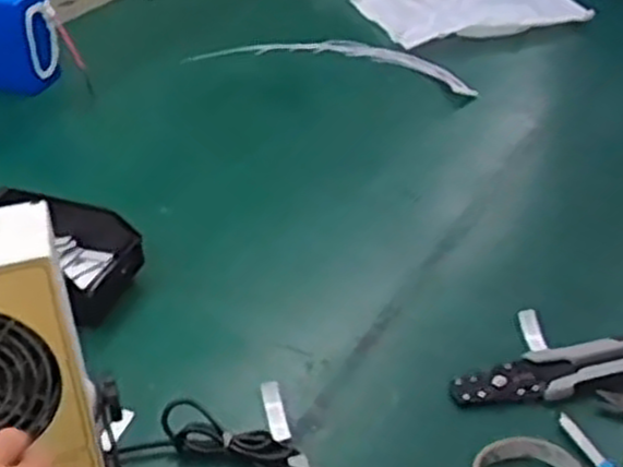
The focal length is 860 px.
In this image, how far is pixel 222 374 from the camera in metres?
0.764

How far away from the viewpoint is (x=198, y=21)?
136.6cm

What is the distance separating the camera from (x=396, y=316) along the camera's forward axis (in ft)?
2.684

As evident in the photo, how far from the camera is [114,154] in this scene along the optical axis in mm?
1086

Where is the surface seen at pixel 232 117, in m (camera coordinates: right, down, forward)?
(-0.107, -0.159, 1.170)

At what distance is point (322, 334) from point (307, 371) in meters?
0.047

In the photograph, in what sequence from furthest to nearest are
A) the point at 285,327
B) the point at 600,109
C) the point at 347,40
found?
1. the point at 347,40
2. the point at 600,109
3. the point at 285,327

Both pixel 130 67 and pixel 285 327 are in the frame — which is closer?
pixel 285 327

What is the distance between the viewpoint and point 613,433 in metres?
0.709

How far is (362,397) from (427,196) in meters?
0.359

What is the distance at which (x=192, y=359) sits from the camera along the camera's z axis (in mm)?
790

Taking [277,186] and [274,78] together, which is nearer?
[277,186]

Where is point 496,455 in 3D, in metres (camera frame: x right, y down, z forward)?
(0.145, 0.173, 0.675)

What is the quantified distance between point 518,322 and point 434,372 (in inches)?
4.14

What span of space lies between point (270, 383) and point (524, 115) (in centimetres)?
59.5

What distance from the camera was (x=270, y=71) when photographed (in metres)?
1.270

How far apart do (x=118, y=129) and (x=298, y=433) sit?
564 mm

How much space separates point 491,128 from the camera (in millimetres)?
1127

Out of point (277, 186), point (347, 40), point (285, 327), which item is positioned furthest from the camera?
point (347, 40)

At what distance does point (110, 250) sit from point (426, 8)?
0.744 m

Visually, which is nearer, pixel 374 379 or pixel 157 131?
pixel 374 379

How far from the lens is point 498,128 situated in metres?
1.126

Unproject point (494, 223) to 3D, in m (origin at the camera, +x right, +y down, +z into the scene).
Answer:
(0.209, -0.012, 0.986)
